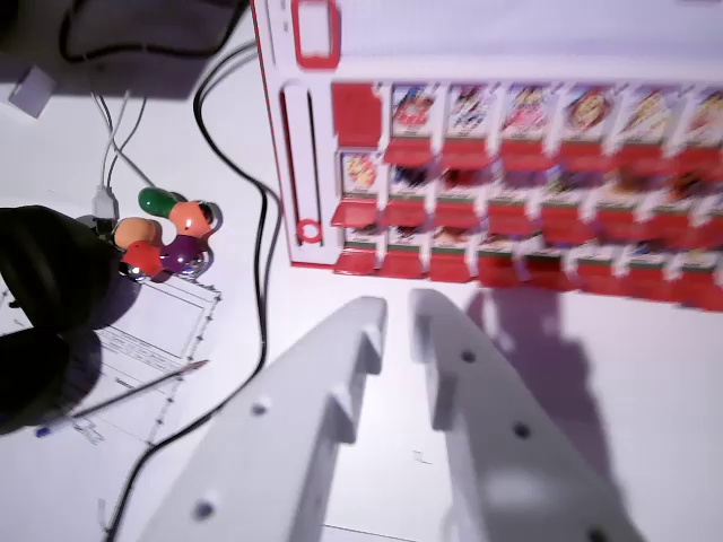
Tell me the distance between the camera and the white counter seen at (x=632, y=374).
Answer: 26.0 cm
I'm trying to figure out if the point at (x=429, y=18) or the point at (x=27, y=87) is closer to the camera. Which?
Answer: the point at (x=429, y=18)
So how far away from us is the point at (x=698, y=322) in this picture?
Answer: 26.0 cm
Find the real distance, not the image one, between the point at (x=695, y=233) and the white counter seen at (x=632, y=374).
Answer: 9.8 cm
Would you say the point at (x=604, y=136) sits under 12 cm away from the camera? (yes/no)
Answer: no
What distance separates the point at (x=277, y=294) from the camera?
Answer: 30.3 cm
